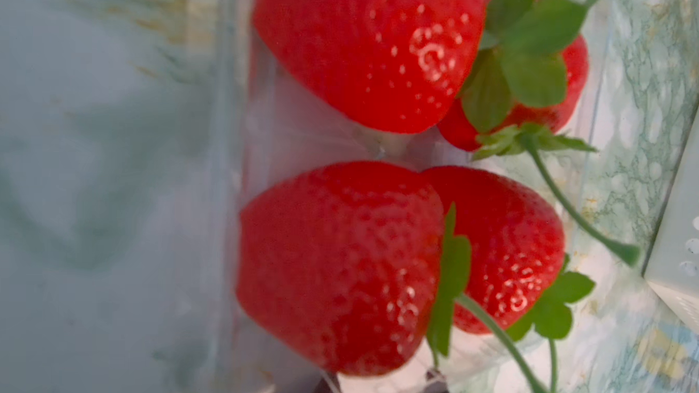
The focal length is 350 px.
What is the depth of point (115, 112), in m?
0.061
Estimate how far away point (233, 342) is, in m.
0.079
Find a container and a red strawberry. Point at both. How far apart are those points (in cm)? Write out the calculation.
Container: pixel (244, 383), depth ≈ 8.3 cm
Red strawberry: pixel (368, 10), depth ≈ 6.1 cm
Gap in the image plane ≈ 7.8 cm
Depth gap = 8.3 - 6.1 = 2.2 cm
Straight-line distance = sqrt(gap in the image plane^2 + depth gap^2) = sqrt(7.8^2 + 2.2^2) = 8.1 cm
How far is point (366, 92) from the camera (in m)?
0.068
